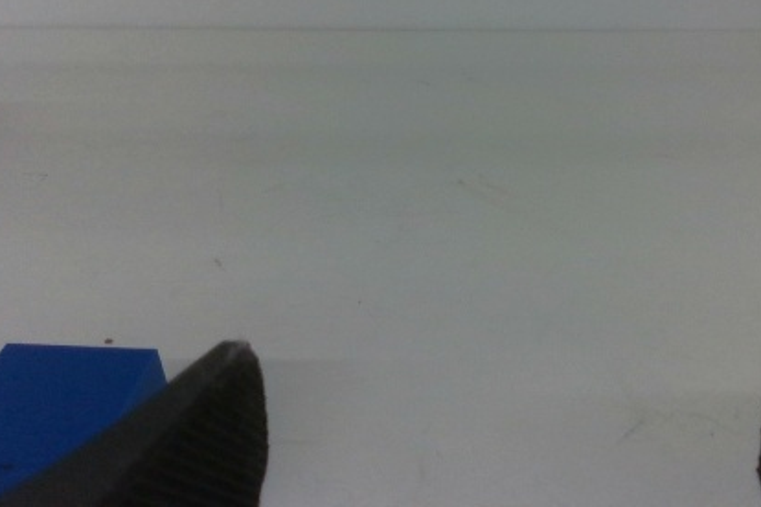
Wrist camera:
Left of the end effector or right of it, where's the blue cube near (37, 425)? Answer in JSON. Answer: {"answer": "left"}
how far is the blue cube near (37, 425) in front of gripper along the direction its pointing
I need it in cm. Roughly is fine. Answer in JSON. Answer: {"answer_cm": 10}
